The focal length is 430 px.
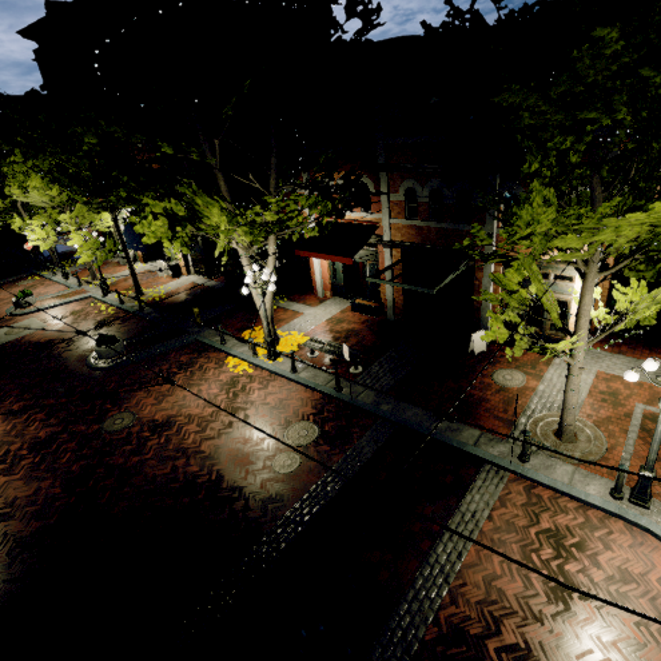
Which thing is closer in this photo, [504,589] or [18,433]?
[504,589]

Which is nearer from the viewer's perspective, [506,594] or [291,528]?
[506,594]

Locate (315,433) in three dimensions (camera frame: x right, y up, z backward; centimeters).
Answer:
(-39, -288, -1234)

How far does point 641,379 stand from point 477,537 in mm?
7709

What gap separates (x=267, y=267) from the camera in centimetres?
1528

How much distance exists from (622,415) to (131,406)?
48.5 feet

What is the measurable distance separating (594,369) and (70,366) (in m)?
19.1

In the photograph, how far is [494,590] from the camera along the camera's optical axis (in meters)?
8.03

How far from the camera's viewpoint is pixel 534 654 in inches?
280

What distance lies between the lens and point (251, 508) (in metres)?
10.3

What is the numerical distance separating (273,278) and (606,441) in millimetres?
10905

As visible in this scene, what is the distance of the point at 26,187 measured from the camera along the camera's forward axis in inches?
907

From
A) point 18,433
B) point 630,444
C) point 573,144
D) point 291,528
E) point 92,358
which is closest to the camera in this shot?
point 573,144

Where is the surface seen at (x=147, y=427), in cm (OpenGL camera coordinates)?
(-557, -294, -1344)

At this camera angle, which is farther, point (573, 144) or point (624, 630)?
point (624, 630)

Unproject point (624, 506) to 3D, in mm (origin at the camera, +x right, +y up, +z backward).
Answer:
(6219, -3695, -9034)

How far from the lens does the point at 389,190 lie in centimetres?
1526

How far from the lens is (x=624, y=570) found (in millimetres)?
8055

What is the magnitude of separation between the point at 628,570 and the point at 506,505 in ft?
7.62

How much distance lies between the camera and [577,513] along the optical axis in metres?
9.17

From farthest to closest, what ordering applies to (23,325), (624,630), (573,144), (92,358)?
(23,325) > (92,358) > (624,630) > (573,144)

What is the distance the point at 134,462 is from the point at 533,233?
11.5m

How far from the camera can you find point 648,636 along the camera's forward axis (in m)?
7.12
